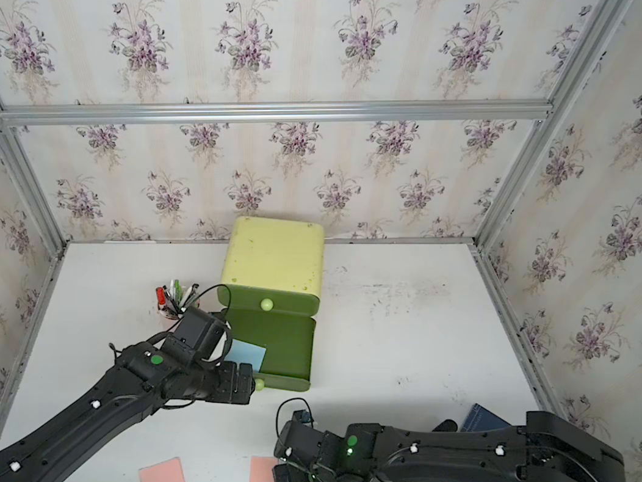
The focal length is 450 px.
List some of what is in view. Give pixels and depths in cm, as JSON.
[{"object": "yellow green drawer cabinet", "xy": [271, 267], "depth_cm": 89.0}]
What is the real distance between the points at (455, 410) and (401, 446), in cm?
45.7
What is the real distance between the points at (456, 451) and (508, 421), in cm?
61.6
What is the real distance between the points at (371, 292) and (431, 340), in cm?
18.3
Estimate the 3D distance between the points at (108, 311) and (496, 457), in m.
0.87
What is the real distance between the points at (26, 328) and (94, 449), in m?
0.73
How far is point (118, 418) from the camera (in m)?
0.51
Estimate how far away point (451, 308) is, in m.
1.10
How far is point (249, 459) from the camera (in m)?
0.86
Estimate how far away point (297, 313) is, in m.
0.88
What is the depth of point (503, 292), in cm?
118.6
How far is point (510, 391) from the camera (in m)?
0.95
